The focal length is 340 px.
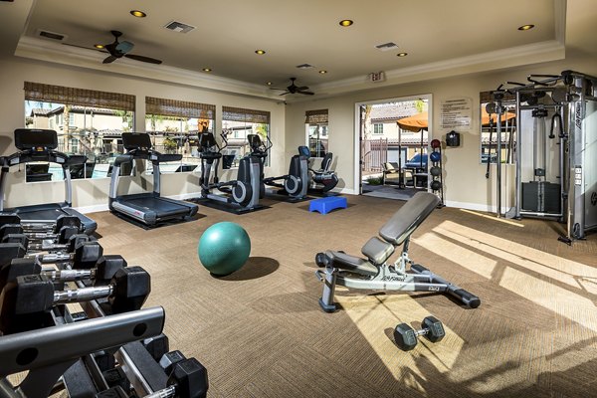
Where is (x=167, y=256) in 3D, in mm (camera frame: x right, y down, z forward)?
(-1402, 613, 3613)

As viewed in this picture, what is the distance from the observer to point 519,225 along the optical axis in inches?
198

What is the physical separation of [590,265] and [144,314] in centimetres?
411

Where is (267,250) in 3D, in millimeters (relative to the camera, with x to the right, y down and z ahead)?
(-358, 586, 3855)

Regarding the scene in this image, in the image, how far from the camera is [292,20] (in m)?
4.36

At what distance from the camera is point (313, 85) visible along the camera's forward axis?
847 centimetres

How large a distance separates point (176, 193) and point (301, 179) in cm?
279

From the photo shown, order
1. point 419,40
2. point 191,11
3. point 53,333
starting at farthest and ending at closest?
point 419,40 > point 191,11 > point 53,333

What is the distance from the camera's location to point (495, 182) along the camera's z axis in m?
6.23

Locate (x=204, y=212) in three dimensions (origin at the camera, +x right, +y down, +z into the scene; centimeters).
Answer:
(-167, 24, 601)

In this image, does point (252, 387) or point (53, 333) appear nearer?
point (53, 333)

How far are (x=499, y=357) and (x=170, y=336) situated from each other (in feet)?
6.25

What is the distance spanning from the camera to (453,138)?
21.5 ft

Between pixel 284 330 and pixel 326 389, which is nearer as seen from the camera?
pixel 326 389

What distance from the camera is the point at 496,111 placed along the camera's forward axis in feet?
17.5

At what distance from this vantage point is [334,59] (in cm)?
618

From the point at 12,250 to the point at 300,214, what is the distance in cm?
494

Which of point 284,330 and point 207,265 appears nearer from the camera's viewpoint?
point 284,330

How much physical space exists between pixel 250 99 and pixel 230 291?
22.6 feet

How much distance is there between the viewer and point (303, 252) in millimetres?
3779

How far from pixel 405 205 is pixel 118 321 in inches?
90.5

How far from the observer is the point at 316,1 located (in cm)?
380

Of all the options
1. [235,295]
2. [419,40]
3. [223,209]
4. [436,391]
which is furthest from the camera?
[223,209]
